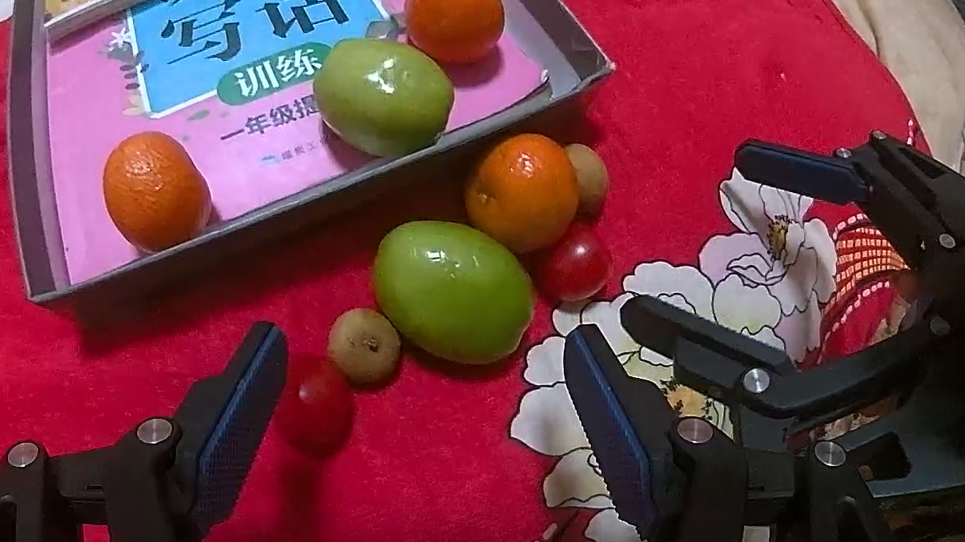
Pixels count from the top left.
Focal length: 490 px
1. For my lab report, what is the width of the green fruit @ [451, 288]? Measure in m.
0.053
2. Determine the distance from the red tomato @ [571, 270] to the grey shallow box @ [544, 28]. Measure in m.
0.109
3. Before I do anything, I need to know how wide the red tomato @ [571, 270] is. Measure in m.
0.028
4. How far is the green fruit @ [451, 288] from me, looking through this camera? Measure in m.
0.145
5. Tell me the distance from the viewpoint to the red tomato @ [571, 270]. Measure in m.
0.171
